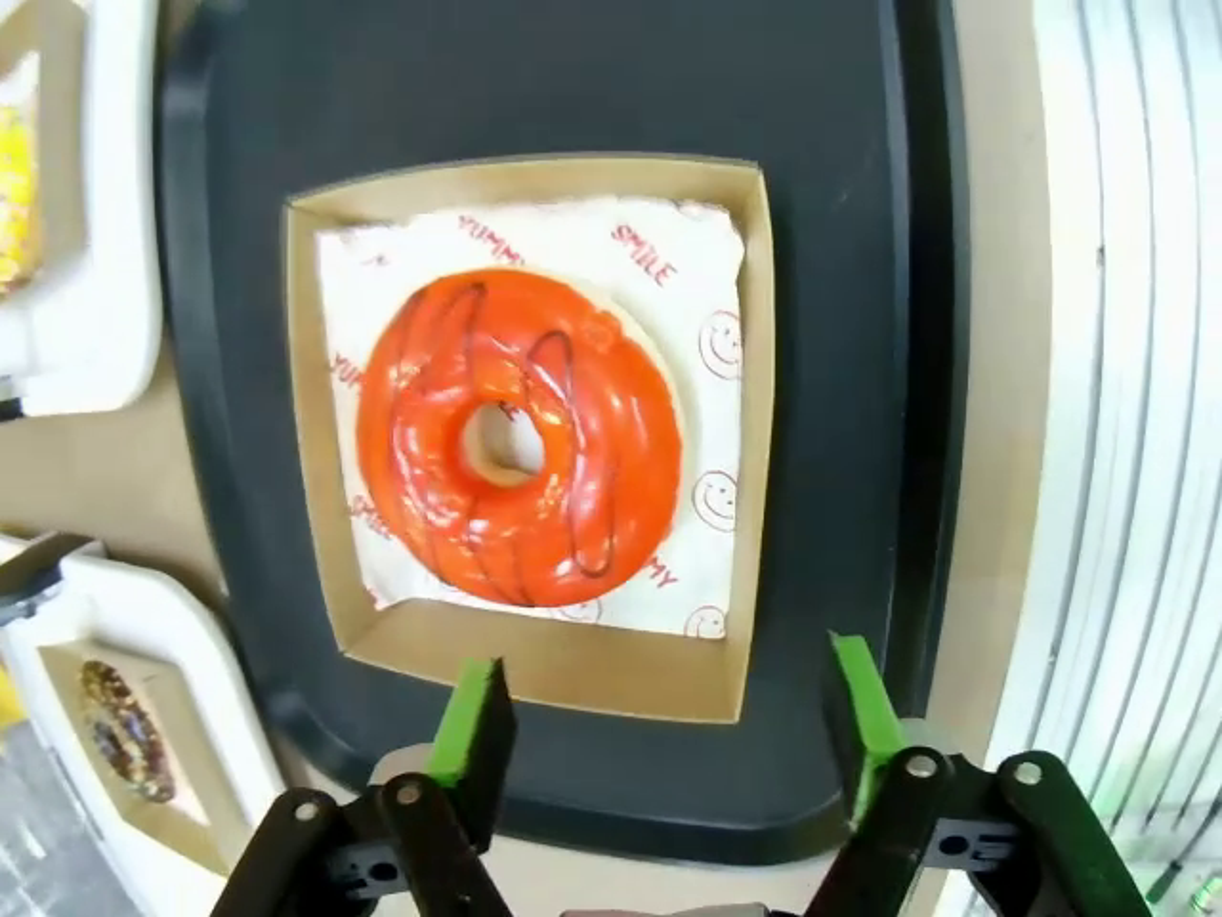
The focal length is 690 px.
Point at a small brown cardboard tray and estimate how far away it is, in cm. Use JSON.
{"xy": [608, 669], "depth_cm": 20.2}
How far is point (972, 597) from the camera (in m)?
0.194
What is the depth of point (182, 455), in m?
0.255
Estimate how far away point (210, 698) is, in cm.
28.8
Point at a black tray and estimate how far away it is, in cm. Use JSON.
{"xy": [291, 96], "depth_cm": 18.9}
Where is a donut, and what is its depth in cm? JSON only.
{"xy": [554, 535], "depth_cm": 17.7}
